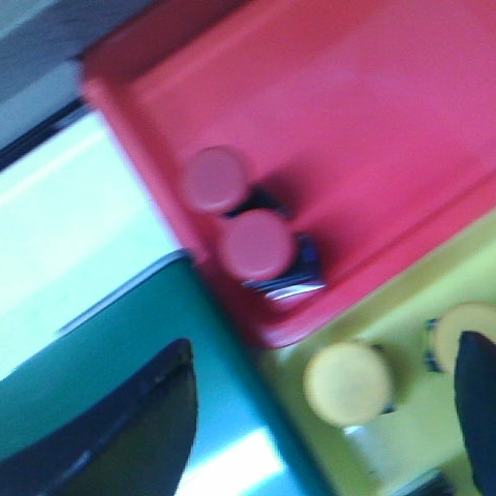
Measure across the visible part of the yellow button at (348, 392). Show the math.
Actual size ≈ 3.7 cm
Edge pixels: (341, 342), (353, 425)
Size in pixels = √((353 - 341)² + (425 - 342)²) = 84 px
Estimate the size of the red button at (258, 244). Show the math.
Actual size ≈ 3.9 cm
Edge pixels: (221, 244), (296, 244)
Size in pixels = 296 - 221 = 75 px
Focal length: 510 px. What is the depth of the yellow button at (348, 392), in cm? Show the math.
Distance from the camera = focal length × actual size / size in pixels = 510 × 3.7 / 84 = 22.5 cm
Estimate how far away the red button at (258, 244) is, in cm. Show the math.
Distance from the camera = focal length × actual size / size in pixels = 510 × 3.9 / 75 = 26.5 cm
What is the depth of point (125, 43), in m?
0.35
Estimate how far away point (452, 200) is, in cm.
31.7
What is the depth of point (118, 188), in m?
0.37
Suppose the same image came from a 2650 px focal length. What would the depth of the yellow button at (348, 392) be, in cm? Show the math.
Distance from the camera = focal length × actual size / size in pixels = 2650 × 3.7 / 84 = 116.7 cm
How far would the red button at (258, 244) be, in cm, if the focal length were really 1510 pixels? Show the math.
Distance from the camera = focal length × actual size / size in pixels = 1510 × 3.9 / 75 = 78.5 cm
